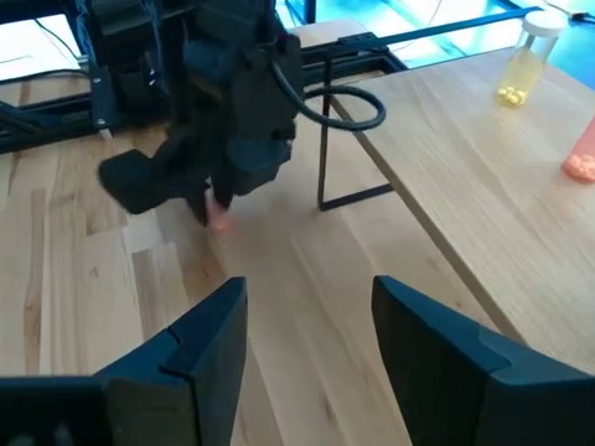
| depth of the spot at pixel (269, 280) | 38 cm |
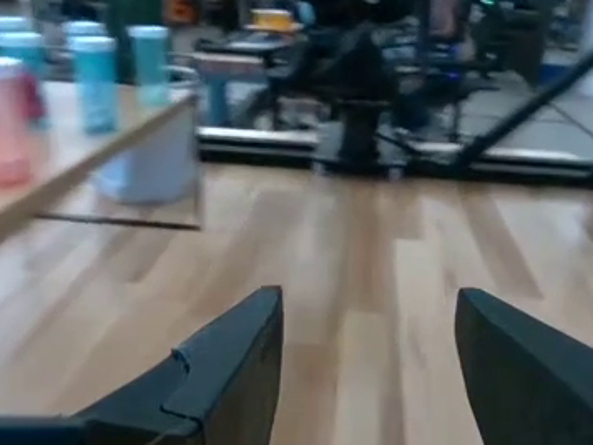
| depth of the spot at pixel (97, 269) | 50 cm |
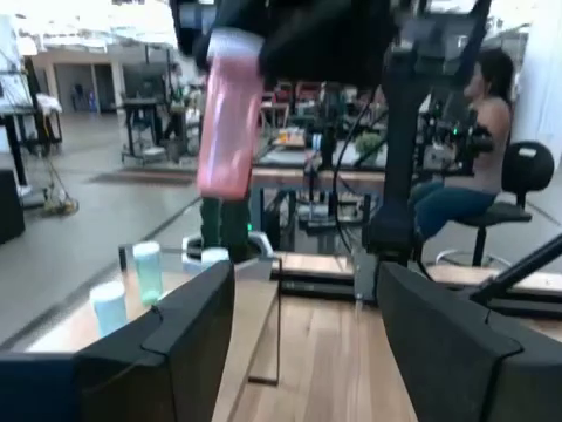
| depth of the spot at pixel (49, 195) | 379 cm |
